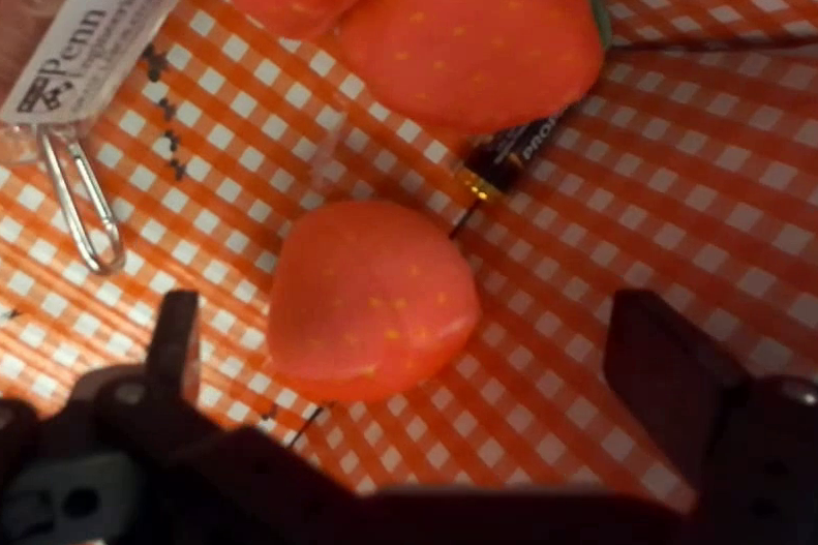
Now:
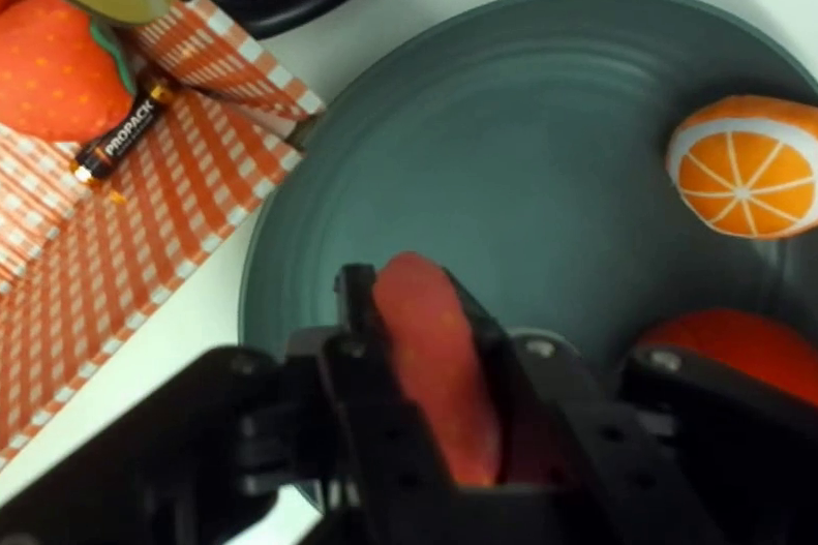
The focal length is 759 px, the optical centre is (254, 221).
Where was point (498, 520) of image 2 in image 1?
on the gripper
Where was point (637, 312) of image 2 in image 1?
out of view
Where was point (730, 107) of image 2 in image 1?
out of view
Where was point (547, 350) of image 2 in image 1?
on the gripper
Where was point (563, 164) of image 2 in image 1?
out of view
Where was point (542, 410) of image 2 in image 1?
on the gripper
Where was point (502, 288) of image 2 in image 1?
out of view
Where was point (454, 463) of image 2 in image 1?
on the gripper
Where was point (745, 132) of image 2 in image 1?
out of view
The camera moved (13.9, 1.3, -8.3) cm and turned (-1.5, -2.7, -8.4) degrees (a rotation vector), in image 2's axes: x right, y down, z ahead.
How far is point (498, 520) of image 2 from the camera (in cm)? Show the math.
In image 1: it moves with the camera, so can't triangulate
Estimated depth: about 8.9 cm
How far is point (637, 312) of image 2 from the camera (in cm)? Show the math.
In image 1: out of view, so can't triangulate
Estimated depth: about 33.2 cm
